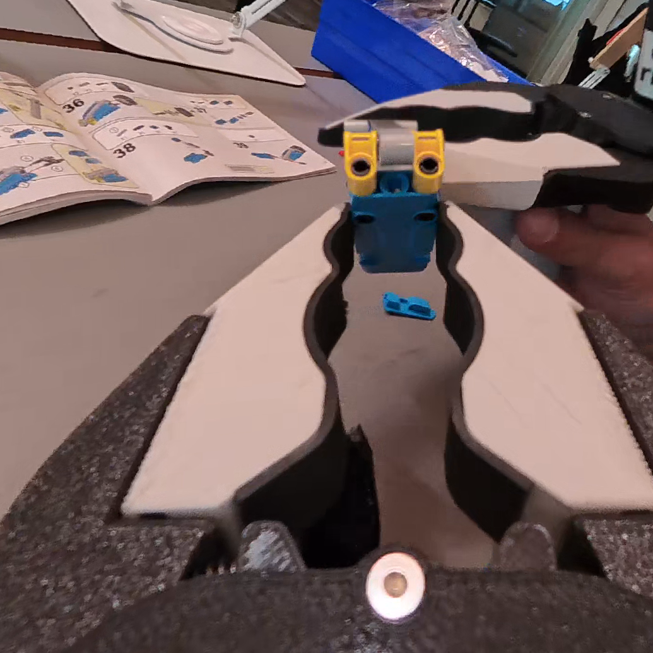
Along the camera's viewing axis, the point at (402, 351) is 29.6 centimeters out.
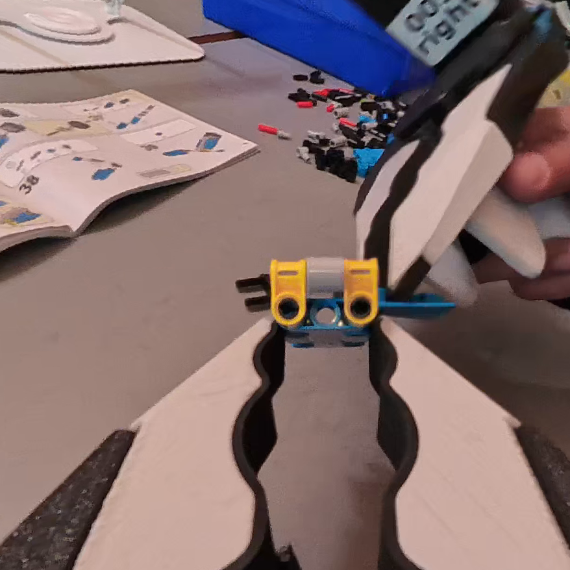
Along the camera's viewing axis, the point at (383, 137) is 50.8 centimeters out.
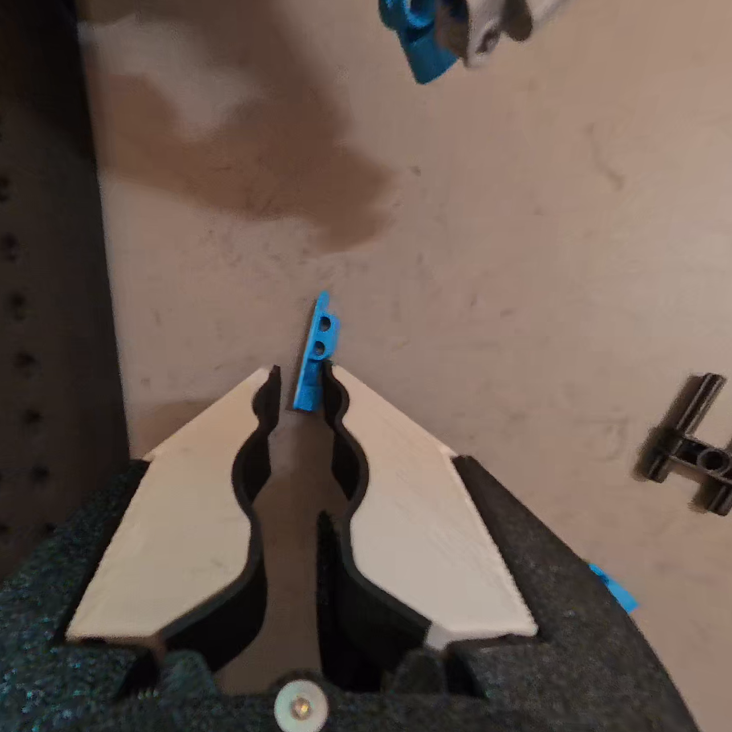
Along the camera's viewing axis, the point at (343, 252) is 15.6 centimeters out.
